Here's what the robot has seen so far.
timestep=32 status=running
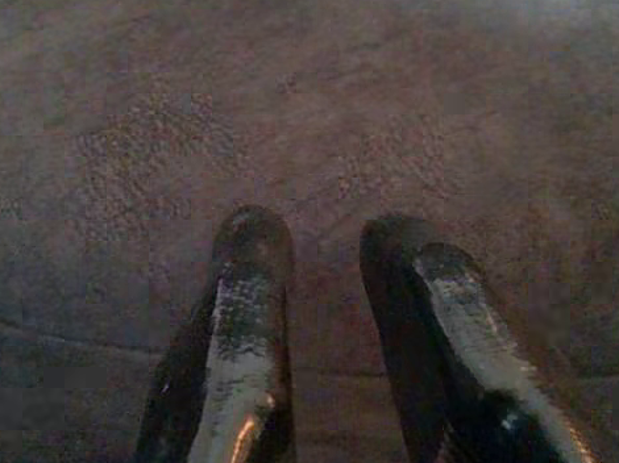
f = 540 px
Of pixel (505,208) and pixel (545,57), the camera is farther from pixel (545,57).
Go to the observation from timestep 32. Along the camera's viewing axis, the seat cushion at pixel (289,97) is 20.1 cm out.
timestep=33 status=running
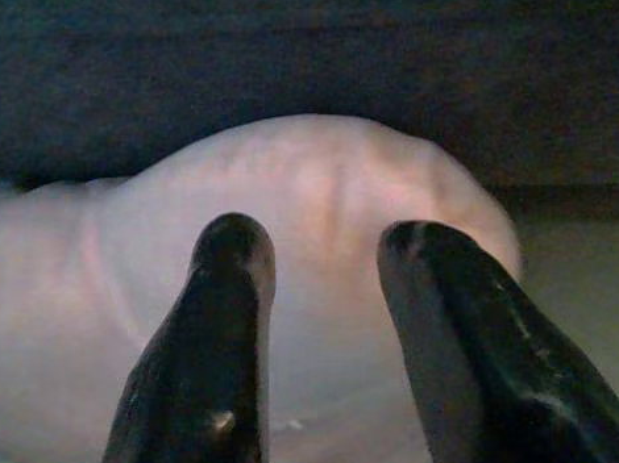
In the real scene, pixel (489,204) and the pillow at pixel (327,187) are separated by 5.4 cm, point to point.
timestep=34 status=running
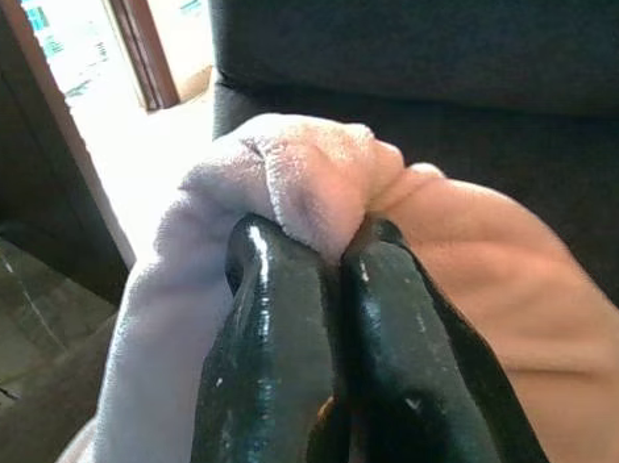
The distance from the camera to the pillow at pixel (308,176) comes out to 8.6 cm.
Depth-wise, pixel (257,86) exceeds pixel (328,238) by 43.2 cm.
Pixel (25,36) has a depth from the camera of 86.7 cm.
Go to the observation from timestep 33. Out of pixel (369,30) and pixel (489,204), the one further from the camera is pixel (489,204).
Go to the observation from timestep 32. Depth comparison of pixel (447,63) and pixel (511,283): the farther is pixel (447,63).
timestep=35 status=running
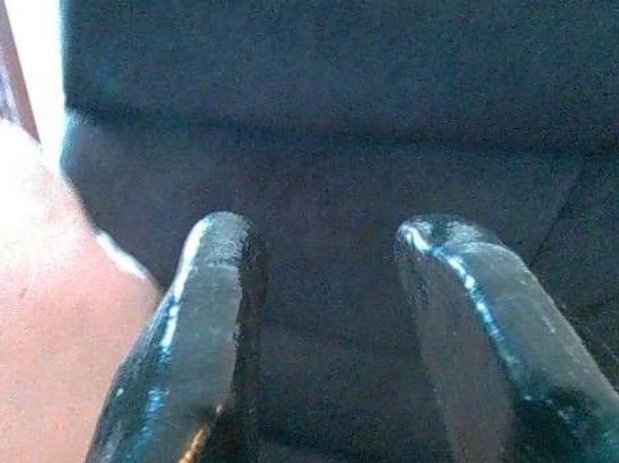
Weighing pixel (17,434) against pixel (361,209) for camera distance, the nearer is pixel (17,434).
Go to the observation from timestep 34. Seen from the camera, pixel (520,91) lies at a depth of 36.9 cm.
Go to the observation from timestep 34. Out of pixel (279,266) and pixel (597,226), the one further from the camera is pixel (597,226).
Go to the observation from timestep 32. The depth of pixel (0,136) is 19.3 cm.
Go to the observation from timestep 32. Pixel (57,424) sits 20.6 cm from the camera.
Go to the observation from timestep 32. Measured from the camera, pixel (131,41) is 21.9 cm away.
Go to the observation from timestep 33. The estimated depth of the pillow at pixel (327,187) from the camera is 14.7 cm.
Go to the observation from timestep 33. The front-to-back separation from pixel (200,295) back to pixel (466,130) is 8.6 cm.
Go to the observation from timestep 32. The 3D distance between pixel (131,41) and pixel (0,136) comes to 6.6 cm.
